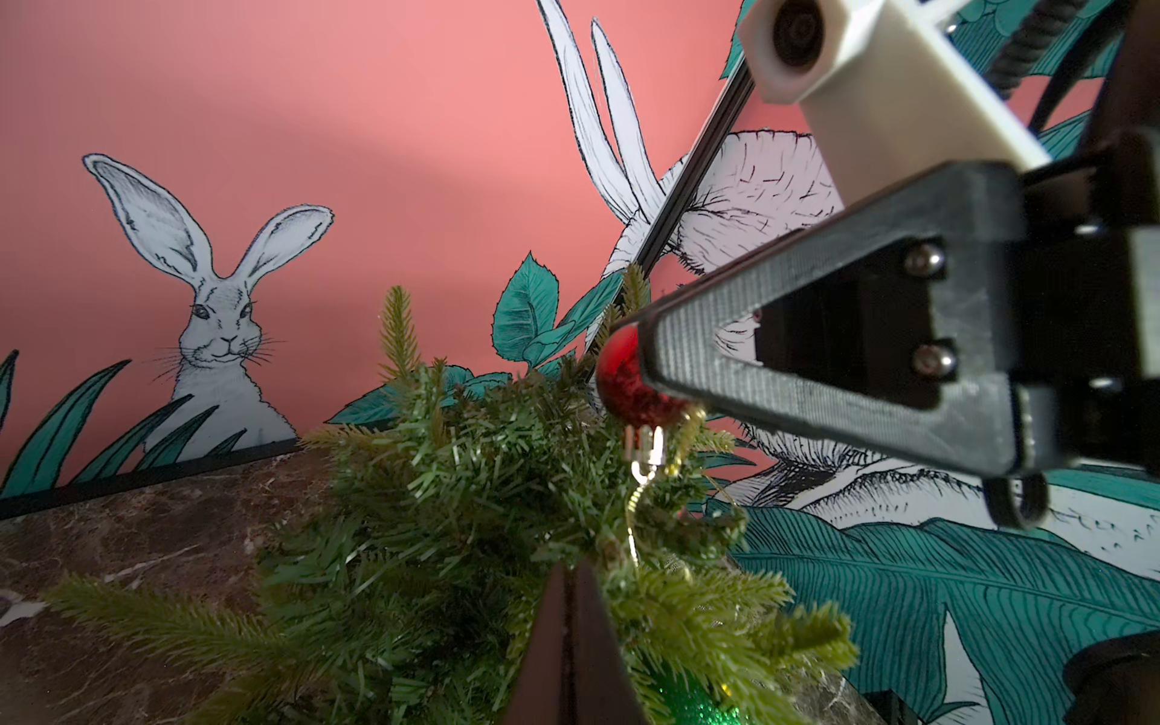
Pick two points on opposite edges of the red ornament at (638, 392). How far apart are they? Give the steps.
Physical span ≈ 2.4 cm
Edges: (605, 344), (662, 426)
Span in the image = √((662 − 605)² + (426 − 344)²) = 100 px
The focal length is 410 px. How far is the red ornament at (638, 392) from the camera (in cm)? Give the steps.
Depth = focal length × physical span ÷ span in the image = 410 × 2.4 ÷ 100 = 9.8 cm
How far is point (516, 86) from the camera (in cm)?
48.9
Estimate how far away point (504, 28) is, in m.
0.442
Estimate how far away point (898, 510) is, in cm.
61.6
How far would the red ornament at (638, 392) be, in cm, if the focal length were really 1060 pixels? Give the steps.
Depth = focal length × physical span ÷ span in the image = 1060 × 2.4 ÷ 100 = 25.4 cm
